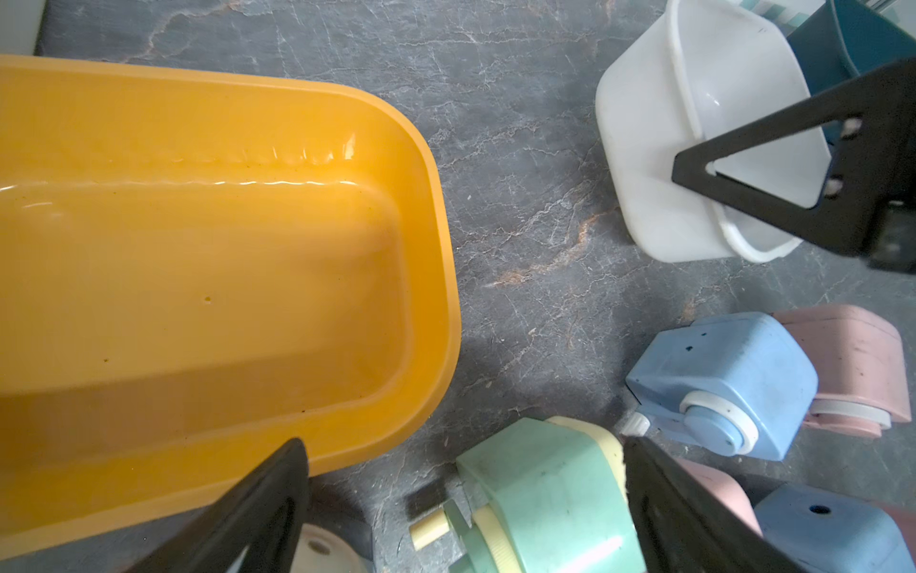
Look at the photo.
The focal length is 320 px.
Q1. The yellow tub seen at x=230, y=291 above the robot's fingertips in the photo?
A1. Yes.

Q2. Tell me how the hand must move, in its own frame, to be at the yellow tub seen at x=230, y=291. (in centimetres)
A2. The fingertips need to go 12.9 centimeters to the left, 0.1 centimeters up and 9.4 centimeters forward.

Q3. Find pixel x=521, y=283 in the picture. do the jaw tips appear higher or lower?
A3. The jaw tips are lower in the picture.

